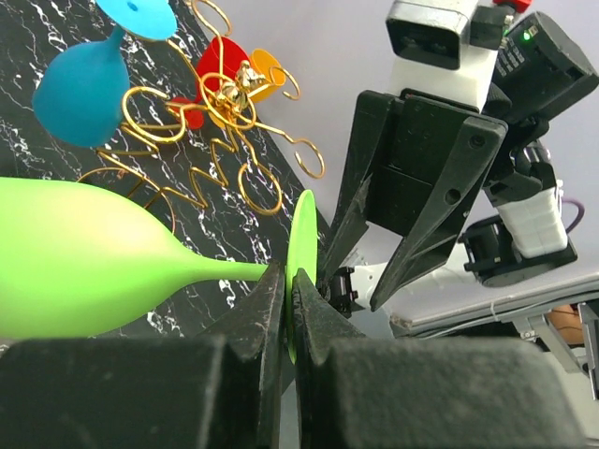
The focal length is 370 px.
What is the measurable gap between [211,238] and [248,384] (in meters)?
0.623

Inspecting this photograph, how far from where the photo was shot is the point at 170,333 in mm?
532

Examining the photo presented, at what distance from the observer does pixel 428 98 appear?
0.223 metres

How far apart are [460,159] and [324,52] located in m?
0.688

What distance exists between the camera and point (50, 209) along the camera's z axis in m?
0.153

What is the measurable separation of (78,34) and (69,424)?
2.563 ft

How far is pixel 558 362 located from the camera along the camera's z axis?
0.818 meters

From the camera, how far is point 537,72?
239 mm

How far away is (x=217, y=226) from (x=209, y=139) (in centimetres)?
19.8

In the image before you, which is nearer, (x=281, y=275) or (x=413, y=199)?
(x=281, y=275)

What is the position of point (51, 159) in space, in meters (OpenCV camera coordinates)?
(-0.339, -0.095, 0.511)

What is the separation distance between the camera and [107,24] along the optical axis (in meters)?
0.685

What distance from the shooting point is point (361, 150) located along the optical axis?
233 mm

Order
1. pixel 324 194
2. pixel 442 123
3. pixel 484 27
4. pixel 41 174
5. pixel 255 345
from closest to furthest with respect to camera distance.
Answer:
1. pixel 255 345
2. pixel 484 27
3. pixel 442 123
4. pixel 41 174
5. pixel 324 194

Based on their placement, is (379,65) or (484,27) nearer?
(484,27)

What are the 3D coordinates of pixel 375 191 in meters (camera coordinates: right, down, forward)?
(0.060, -0.026, 0.265)

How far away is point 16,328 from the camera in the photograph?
0.490 feet
